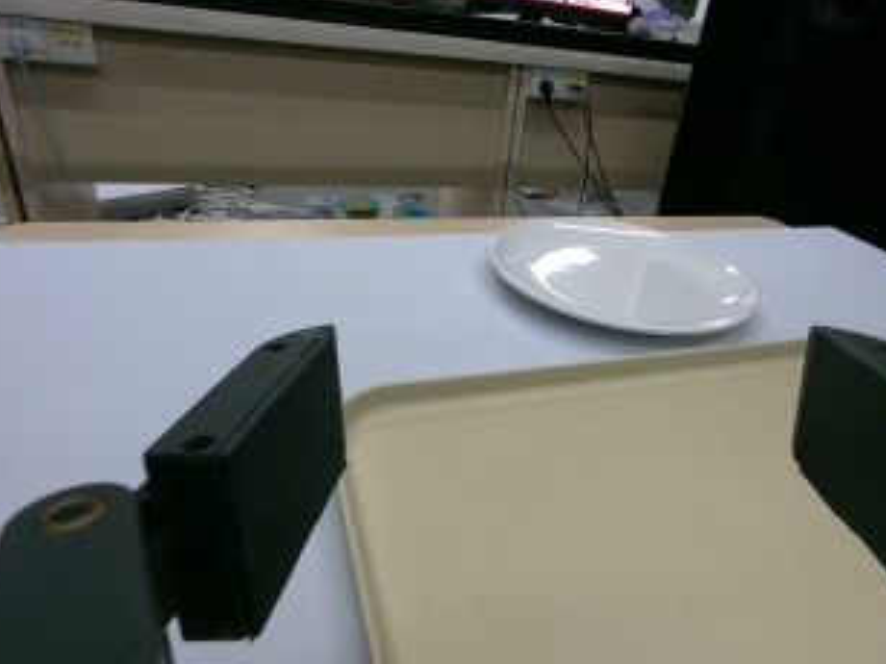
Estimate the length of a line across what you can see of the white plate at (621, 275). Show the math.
Actual span ≈ 20.0 cm
Edges: (490, 251), (753, 303)
Span in the image = √((753 - 490)² + (303 - 251)²) = 268 px
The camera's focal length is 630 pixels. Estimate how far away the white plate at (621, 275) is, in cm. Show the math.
Depth = focal length × actual span / span in the image = 630 × 20.0 / 268 = 47.0 cm
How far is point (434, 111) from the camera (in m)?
1.535
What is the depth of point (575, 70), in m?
1.696
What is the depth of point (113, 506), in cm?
6.1
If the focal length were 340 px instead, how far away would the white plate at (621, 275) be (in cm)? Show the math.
Depth = focal length × actual span / span in the image = 340 × 20.0 / 268 = 25.4 cm
